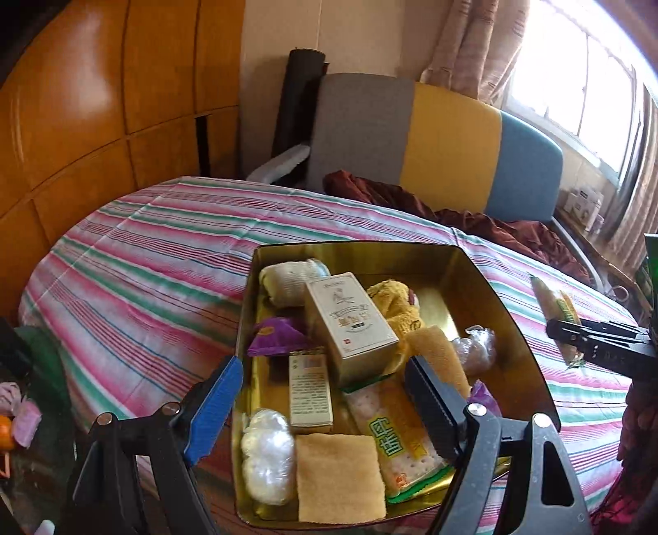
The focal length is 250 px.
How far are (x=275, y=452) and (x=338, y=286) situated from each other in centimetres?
15.8

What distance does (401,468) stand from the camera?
14.0 centimetres

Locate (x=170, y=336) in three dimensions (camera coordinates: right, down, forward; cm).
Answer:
(-17.1, 5.5, 24.2)

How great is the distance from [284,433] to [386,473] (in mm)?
78

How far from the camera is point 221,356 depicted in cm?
23.4

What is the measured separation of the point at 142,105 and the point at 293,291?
0.898m

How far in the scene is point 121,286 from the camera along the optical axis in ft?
0.941

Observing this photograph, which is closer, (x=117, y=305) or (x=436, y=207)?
(x=117, y=305)

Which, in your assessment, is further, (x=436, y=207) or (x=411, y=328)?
(x=436, y=207)

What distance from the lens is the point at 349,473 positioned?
5.05 inches

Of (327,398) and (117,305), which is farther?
(117,305)

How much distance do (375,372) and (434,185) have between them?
2.954ft

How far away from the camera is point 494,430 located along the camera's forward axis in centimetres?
5.6

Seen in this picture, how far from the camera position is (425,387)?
88 mm

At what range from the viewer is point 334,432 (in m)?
0.173

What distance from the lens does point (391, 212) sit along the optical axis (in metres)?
0.482

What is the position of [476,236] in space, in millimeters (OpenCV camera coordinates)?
(327, -107, 459)
